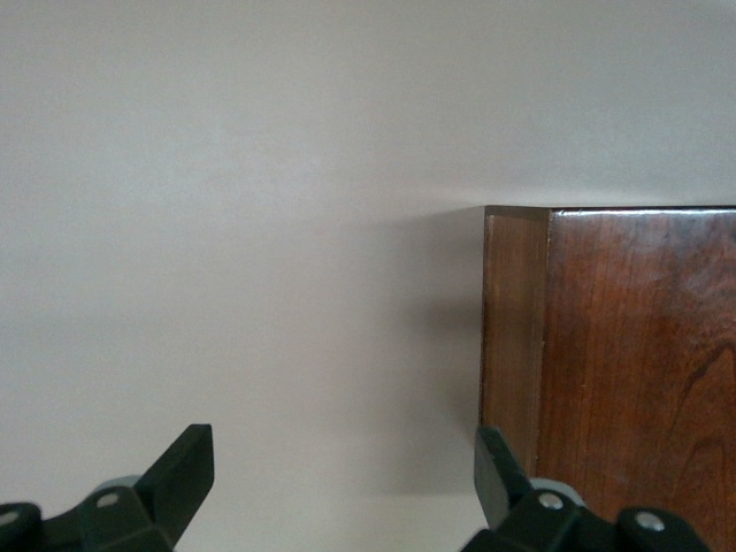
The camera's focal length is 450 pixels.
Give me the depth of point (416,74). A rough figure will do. 54 cm
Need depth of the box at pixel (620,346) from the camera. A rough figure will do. 38 cm
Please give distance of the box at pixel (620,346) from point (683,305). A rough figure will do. 6 cm
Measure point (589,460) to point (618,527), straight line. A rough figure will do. 34 cm
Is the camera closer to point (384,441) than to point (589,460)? No
